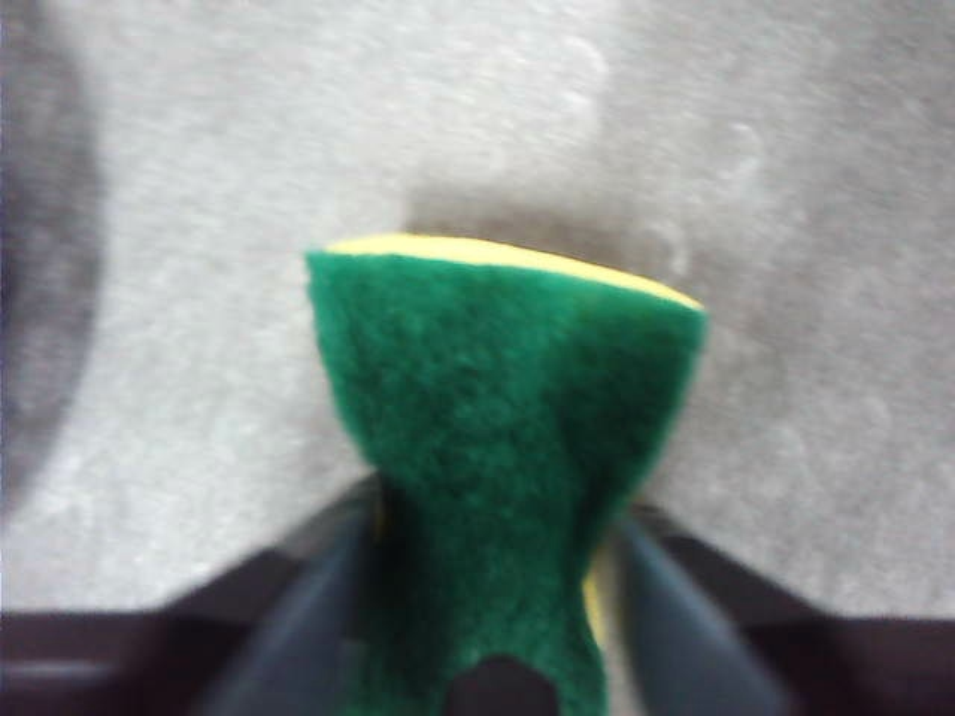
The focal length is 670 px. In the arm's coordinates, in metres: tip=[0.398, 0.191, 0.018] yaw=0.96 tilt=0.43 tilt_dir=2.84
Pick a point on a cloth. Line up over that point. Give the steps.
Cloth: pixel (506, 448)
Where the gripper would land: (488, 486)
Error right in the image ~ 0.007 m
Error up in the image ~ 0.010 m
Image right, in the arm's axes = (cos(yaw), sin(yaw)) = (cos(0.96), sin(0.96)) = (0.574, 0.819)
Image up, in the arm's axes = (-sin(yaw), cos(yaw)) = (-0.819, 0.574)
Move = error right * image right + error up * image up = 0.007 * (0.574, 0.819) + 0.010 * (-0.819, 0.574) = (-0.004, 0.011) m
New position = tip + move = (0.398, 0.191) + (-0.004, 0.011) = (0.394, 0.202) m
Distance to move = sqrt((-0.004)**2 + 0.011**2) = 0.012 m
Already lined up (within 0.02 m)? 0.012 < 0.02, so yes
